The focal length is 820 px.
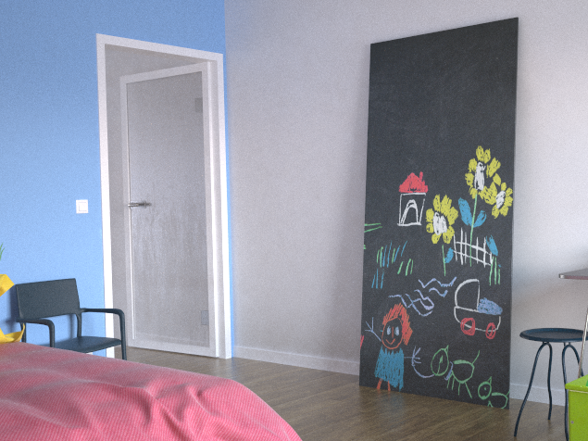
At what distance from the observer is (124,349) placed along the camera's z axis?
4607 millimetres

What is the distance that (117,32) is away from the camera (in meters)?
5.09

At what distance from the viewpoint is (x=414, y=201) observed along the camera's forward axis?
460 cm

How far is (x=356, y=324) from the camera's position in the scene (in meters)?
5.07

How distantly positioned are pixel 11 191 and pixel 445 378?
259 centimetres

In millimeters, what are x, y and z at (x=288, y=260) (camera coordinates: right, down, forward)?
(-36, 267, 5434)

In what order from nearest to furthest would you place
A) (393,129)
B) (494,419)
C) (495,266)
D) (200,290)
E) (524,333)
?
(524,333)
(494,419)
(495,266)
(393,129)
(200,290)

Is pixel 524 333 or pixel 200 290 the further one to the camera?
pixel 200 290

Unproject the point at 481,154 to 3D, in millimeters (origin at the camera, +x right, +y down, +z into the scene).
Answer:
(999, -352, 4329)

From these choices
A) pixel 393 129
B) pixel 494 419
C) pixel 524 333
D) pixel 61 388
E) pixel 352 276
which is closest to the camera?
pixel 61 388

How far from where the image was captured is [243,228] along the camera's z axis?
570 cm

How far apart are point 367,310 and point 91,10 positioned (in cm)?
243

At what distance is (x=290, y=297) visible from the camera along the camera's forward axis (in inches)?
214

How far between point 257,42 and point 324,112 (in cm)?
78

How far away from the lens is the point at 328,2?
16.8 feet

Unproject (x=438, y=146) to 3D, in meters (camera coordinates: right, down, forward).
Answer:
(0.80, -0.41, 4.51)

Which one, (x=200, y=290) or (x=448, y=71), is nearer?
(x=448, y=71)

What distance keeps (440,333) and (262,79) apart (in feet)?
7.09

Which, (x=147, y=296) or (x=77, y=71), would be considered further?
(x=147, y=296)

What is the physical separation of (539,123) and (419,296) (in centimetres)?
113

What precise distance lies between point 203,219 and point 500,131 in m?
2.36

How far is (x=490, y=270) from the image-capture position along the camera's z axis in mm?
4253

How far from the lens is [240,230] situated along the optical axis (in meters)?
5.73
